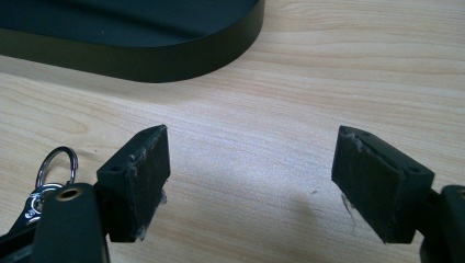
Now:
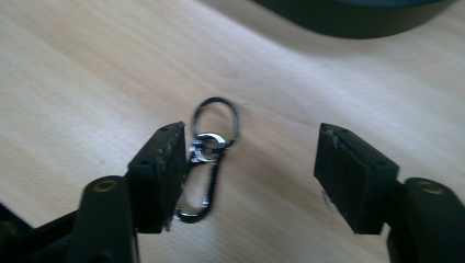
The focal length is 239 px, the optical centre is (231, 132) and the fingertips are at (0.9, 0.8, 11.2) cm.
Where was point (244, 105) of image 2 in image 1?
[91, 151]
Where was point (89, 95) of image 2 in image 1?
out of view
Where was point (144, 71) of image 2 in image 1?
out of view
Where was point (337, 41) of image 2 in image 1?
[172, 83]
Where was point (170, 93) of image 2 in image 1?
[17, 162]
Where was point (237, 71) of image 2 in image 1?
[86, 126]
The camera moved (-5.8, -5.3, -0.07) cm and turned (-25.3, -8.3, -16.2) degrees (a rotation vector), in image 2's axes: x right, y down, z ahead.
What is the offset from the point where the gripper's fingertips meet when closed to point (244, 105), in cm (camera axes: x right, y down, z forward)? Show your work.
In image 1: (91, 151)
Lens distortion: small
Corrected for the turn = (91, 151) rotated by (25.3, 8.3, 16.2) degrees = (139, 8)
Disparity in x = 139 - 244 = -105 px
Pixels from centre = 139 - 231 = -92 px
Depth = (focal length * move right - pixels from centre * move ahead) / disparity = (239 * (-5.8) - (-92) * (-0.07)) / (-105) = (-1386.2 - 6.44) / (-105) = -1392.64 / (-105) = 13.3 cm
Right of the camera = (x - centre x) * depth / focal length = (244 - 231) * 13.3 / 239 = 0.7 cm
Down from the camera = (y - centre y) * depth / focal length = (105 - 132) * 13.3 / 239 = -1.5 cm
Offset = (right, down, depth) - fingertips = (0.7, -1.5, 13.3) - (0.9, 0.8, 11.2) = (-0.2, -2.3, 2.1) cm
Between the fingers? no
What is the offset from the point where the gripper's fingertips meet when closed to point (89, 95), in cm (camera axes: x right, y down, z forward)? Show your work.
In image 1: out of view, so can't triangulate
Estimated depth ~ 14.1 cm
Right of the camera = (x - centre x) * depth / focal length = (89 - 231) * 14.1 / 239 = -8.4 cm
Down from the camera = (y - centre y) * depth / focal length = (95 - 132) * 14.1 / 239 = -2.2 cm
Offset = (right, down, depth) - fingertips = (-8.4, -2.2, 14.1) - (0.9, 0.8, 11.2) = (-9.3, -3.0, 2.9) cm
Between the fingers? no
